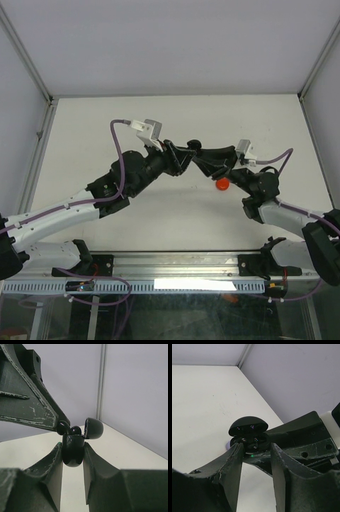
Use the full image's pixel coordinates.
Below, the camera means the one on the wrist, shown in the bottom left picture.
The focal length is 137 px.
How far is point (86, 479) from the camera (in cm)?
10.8
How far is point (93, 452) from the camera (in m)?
0.11
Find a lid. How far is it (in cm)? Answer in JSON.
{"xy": [94, 428], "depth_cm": 11.8}
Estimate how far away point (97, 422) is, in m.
0.12
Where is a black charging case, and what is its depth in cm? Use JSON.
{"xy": [73, 450], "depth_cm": 12.0}
